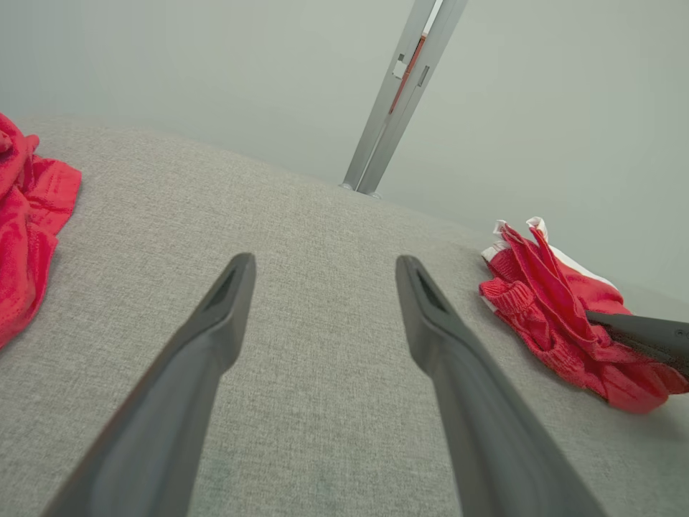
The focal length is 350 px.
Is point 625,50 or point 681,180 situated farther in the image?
point 681,180

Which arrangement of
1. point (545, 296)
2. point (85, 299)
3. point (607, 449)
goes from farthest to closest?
point (545, 296) → point (607, 449) → point (85, 299)

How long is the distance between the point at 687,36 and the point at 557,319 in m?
0.680

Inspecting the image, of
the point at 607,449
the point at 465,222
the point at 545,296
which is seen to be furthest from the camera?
the point at 465,222

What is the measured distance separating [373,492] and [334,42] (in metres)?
0.644

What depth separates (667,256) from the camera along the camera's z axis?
883mm

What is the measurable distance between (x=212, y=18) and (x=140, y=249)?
528 mm

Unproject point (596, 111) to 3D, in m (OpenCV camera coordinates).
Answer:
(0.473, -0.276, 0.674)

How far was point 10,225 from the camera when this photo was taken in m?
0.176

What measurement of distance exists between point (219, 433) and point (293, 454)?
37 millimetres

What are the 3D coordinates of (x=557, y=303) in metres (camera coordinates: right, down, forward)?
(0.169, 0.035, 0.293)

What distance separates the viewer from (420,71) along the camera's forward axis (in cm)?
62.5

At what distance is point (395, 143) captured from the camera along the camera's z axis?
0.702m

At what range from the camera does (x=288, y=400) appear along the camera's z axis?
189mm

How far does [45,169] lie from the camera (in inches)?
9.16

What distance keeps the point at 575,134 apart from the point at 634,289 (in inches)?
13.10

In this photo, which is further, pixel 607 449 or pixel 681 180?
pixel 681 180

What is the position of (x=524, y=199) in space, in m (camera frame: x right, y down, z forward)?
(0.387, -0.128, 0.784)

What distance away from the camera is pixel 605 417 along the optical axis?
0.270 m

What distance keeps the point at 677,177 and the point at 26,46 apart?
131.1 centimetres

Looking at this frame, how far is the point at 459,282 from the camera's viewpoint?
0.339 metres

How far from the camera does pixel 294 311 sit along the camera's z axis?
0.234 meters

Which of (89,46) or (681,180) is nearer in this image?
(89,46)
